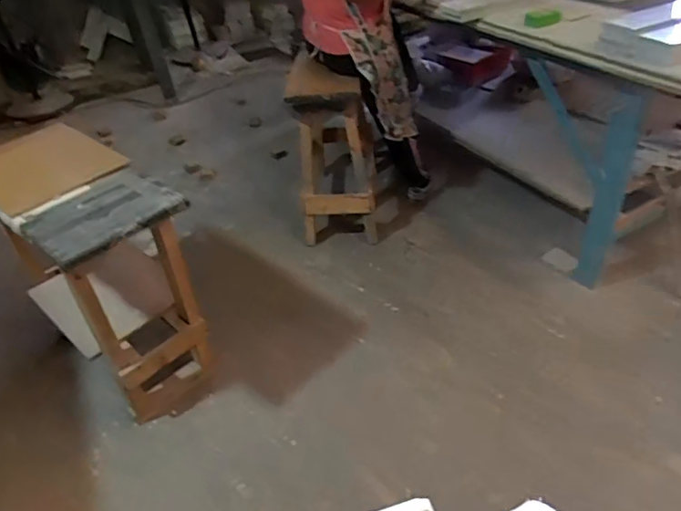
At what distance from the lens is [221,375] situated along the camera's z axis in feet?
5.647

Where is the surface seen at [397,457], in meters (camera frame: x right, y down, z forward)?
(0.156, 0.552, 1.435)

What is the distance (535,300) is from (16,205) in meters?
1.576

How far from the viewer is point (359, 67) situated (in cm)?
185.8

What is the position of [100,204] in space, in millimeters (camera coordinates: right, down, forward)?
(-581, -123, 1322)

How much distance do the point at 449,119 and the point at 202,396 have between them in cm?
187.1

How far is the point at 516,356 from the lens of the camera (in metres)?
1.654

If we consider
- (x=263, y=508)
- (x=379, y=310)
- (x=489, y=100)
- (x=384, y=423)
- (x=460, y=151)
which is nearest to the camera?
(x=263, y=508)

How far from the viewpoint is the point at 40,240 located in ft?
4.108

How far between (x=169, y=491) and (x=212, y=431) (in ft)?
0.641

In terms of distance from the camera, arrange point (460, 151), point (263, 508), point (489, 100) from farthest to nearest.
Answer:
point (489, 100), point (460, 151), point (263, 508)

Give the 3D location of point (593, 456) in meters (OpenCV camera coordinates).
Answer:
(0.669, 0.533, 1.359)

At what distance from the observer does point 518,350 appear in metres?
1.666

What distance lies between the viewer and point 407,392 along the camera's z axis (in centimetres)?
160.0

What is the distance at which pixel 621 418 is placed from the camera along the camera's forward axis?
1.423 m

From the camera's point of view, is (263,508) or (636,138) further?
(636,138)

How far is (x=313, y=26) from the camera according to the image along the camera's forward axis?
76.80 inches

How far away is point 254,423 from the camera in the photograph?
5.074 feet

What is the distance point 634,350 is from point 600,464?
43.4cm

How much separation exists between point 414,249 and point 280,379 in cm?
72.9

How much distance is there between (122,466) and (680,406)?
156.5 cm

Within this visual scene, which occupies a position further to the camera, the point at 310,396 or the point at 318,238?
the point at 318,238

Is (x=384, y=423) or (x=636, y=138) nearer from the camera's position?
(x=384, y=423)
